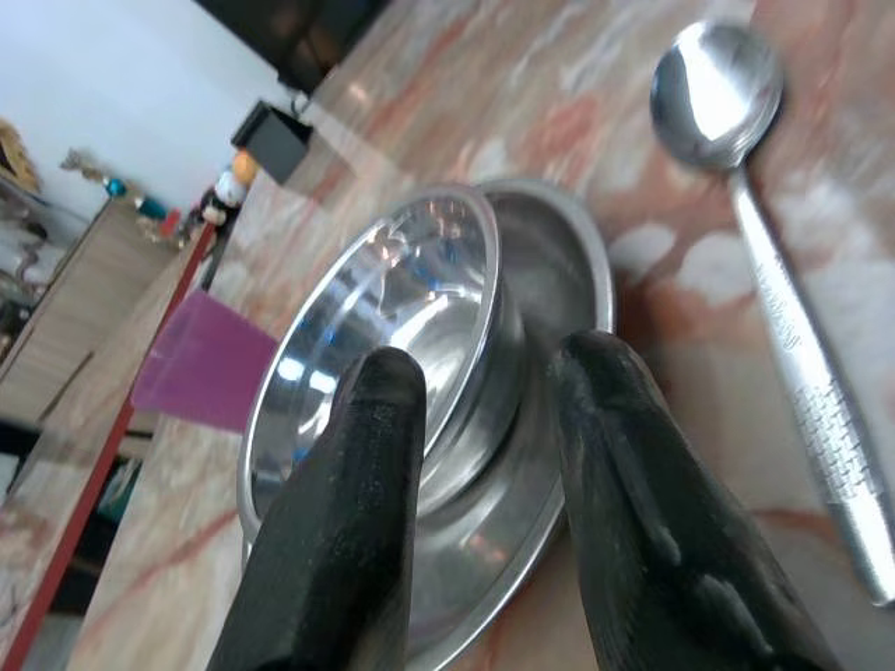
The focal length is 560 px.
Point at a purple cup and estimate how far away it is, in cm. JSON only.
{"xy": [196, 366], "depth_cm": 28.7}
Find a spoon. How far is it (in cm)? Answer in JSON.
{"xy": [762, 239], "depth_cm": 15.4}
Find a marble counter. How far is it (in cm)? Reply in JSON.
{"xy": [588, 83], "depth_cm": 27.3}
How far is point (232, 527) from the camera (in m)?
0.327
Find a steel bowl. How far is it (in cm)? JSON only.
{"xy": [386, 336], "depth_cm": 24.9}
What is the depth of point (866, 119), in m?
0.154
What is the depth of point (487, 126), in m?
0.336
